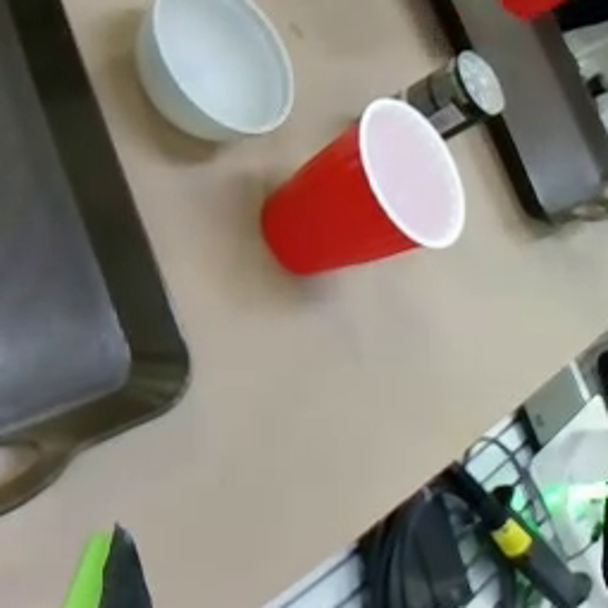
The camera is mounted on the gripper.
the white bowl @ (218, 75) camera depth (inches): 22.6
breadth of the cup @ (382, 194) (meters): 0.079
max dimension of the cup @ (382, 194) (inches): 4.8
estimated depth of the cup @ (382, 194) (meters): 0.501
